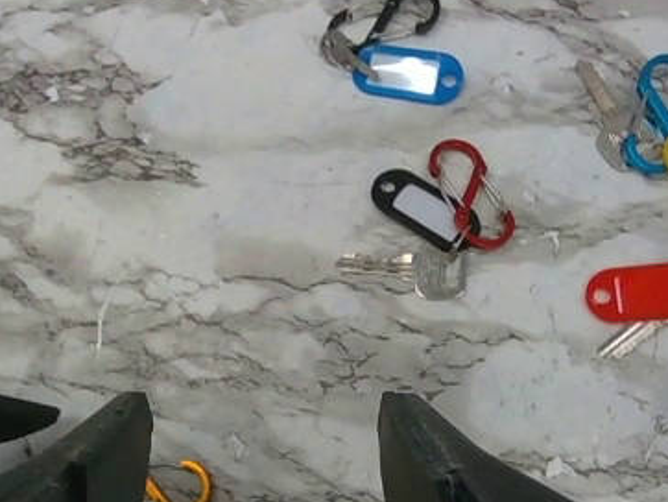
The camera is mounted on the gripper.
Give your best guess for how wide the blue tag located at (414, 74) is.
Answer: 2.3 cm
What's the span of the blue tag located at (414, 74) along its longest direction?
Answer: 3.7 cm
